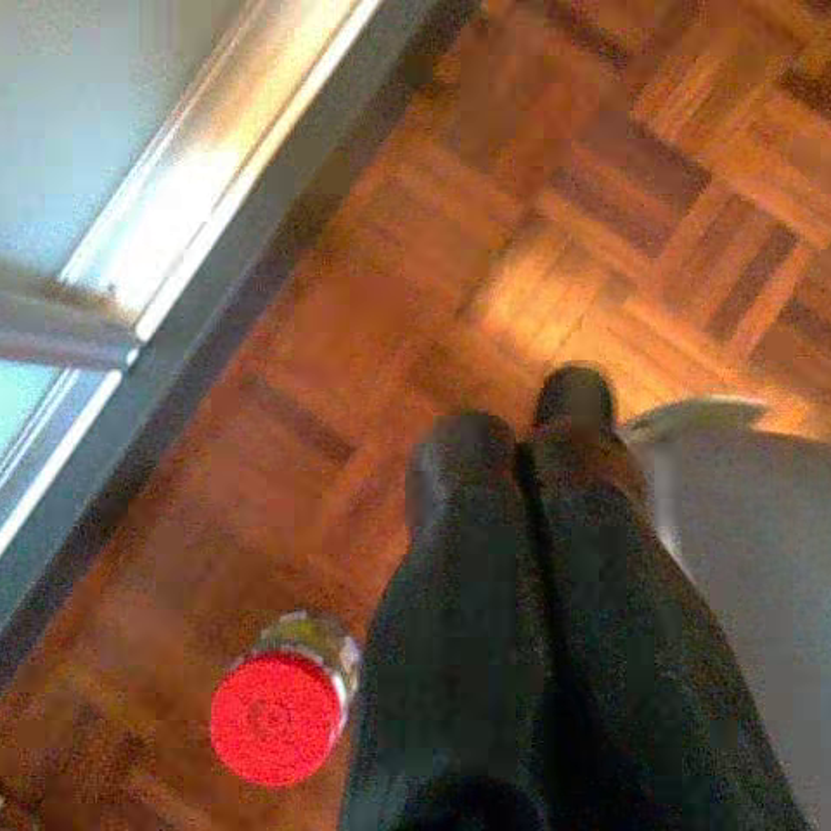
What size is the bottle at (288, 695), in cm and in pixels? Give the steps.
True size ≈ 14.5 cm
Endpoints: (237, 774), (337, 623)
Size in the image = √((337 - 237)² + (774 - 623)²) = 181 px
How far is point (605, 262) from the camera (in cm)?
61.5
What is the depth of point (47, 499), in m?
0.579
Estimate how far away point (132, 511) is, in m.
0.626
